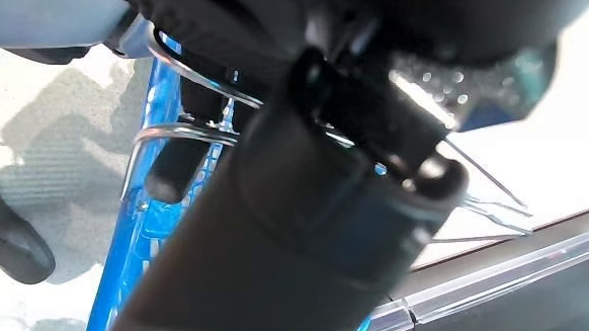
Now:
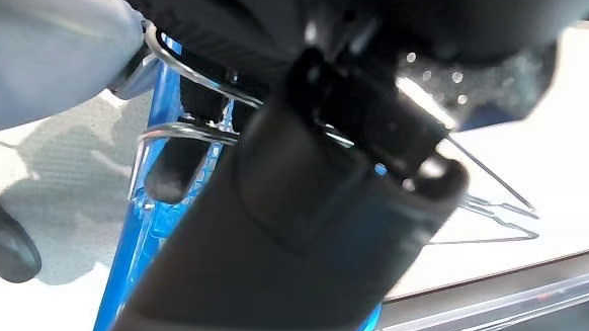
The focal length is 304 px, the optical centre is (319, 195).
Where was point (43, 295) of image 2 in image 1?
[53, 294]
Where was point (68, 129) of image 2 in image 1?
[62, 117]
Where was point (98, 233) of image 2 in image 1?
[105, 224]
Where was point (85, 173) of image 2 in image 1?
[85, 163]
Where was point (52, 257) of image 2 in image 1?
[59, 254]
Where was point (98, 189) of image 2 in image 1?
[100, 179]
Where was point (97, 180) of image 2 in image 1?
[98, 169]
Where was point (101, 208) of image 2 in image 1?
[105, 198]
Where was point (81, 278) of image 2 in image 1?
[92, 273]
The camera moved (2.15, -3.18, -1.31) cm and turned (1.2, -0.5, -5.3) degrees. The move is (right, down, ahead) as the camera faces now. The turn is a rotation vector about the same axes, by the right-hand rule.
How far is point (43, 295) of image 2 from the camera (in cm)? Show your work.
Match in image 1: (53, 294)
Lens distortion: small
With the camera's turn undone = (53, 294) rotated by (-1.2, 0.5, 5.3) degrees = (48, 275)
Shift in y = 275 - 295 = -20 px
Pixels from centre = 275 - 195 = 80 px
Depth = (focal length * move down - pixels from centre * move ahead) / shift = (304 * (-3.18) - 80 * (-1.31)) / (-20) = (-966.72 - (-104.8)) / (-20) = -861.92 / (-20) = 43.1 cm
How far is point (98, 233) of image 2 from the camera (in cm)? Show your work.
Match in image 1: (105, 224)
Lens distortion: small
With the camera's turn undone = (105, 224) rotated by (-1.2, 0.5, 5.3) degrees = (107, 211)
Shift in y = 211 - 233 = -22 px
Pixels from centre = 211 - 195 = 16 px
Depth = (focal length * move down - pixels from centre * move ahead) / shift = (304 * (-3.18) - 16 * (-1.31)) / (-22) = (-966.72 - (-20.96)) / (-22) = -945.76 / (-22) = 43.0 cm
